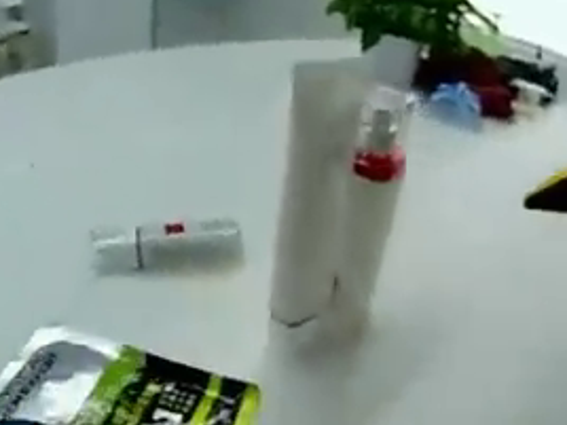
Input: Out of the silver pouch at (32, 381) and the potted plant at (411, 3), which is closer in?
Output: Looks like the silver pouch.
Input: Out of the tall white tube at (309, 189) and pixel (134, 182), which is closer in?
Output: Looks like the tall white tube at (309, 189).
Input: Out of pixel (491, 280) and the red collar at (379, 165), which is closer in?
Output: Looks like the red collar at (379, 165).
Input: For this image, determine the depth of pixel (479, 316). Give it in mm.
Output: 340 mm from the camera.
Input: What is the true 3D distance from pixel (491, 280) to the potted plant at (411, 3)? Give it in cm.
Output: Close to 72.8 cm.
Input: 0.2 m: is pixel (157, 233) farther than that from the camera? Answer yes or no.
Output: yes
